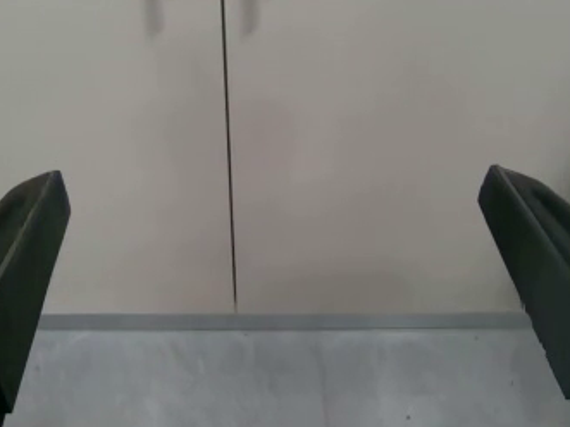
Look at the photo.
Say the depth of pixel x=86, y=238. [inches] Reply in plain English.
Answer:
Pixel x=86, y=238 is at a depth of 25.8 inches.
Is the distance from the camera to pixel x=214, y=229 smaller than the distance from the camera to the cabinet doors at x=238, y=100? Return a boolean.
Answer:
False
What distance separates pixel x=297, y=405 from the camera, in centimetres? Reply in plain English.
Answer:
The depth of pixel x=297, y=405 is 80.7 centimetres.
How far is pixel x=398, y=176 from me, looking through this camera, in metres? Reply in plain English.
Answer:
Pixel x=398, y=176 sits 0.608 metres from the camera.
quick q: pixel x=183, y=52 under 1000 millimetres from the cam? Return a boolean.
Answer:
True
